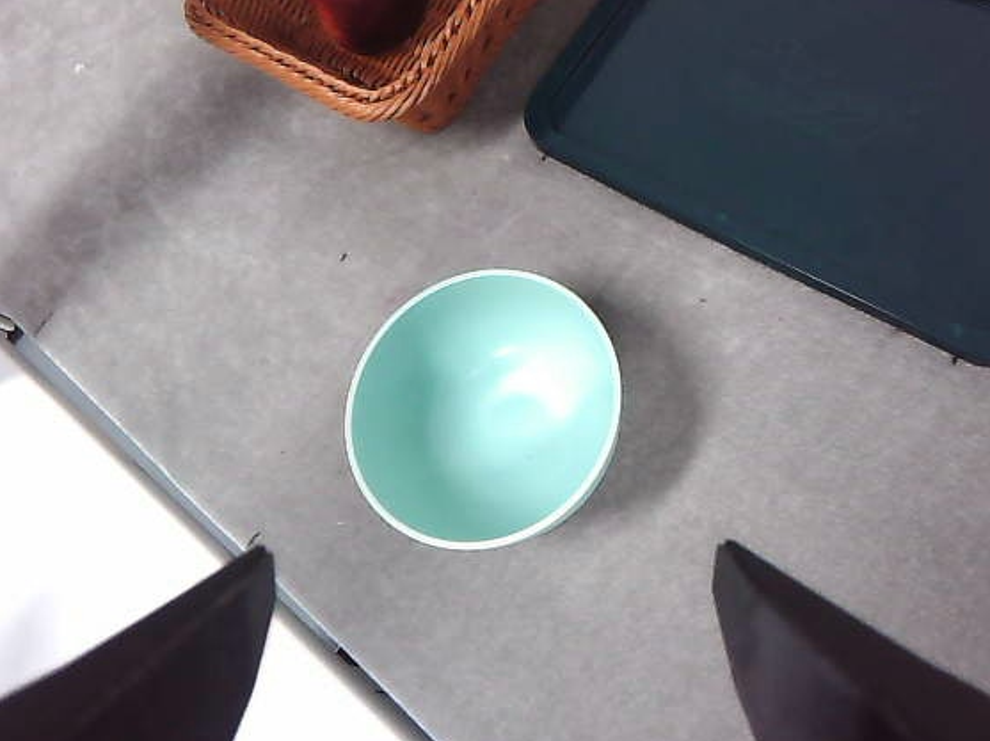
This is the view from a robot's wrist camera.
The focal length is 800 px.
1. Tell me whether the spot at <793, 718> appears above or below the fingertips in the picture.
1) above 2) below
2)
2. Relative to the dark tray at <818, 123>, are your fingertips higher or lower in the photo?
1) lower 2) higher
1)
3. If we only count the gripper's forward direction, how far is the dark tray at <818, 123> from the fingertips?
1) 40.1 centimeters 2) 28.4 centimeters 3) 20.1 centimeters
2)
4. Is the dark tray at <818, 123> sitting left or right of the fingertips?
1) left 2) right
2)
